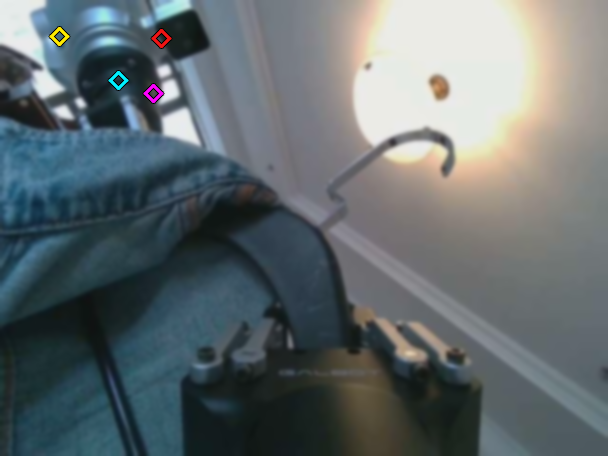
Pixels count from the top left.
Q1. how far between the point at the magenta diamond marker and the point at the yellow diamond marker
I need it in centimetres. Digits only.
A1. 11.7

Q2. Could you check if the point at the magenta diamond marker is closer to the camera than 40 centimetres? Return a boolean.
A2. true

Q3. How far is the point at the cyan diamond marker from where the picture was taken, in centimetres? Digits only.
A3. 30.0

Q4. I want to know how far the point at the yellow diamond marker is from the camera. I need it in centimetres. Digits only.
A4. 34.9

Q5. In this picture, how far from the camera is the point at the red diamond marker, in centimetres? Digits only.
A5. 34.4

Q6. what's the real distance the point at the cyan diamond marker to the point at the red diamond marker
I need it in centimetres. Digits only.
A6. 7.5

